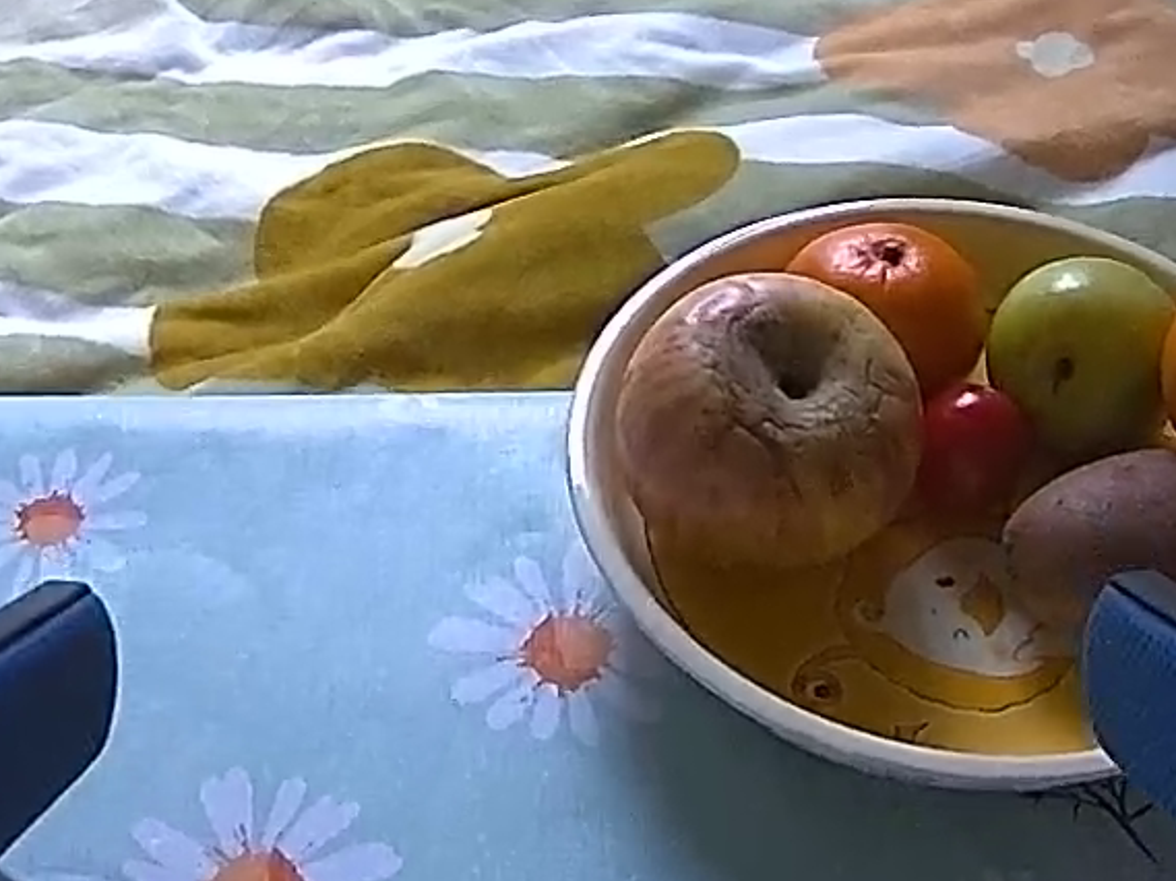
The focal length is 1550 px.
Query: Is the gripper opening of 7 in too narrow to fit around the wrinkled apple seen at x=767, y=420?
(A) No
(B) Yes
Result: A
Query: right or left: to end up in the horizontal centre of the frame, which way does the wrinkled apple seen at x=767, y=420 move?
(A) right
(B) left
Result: B
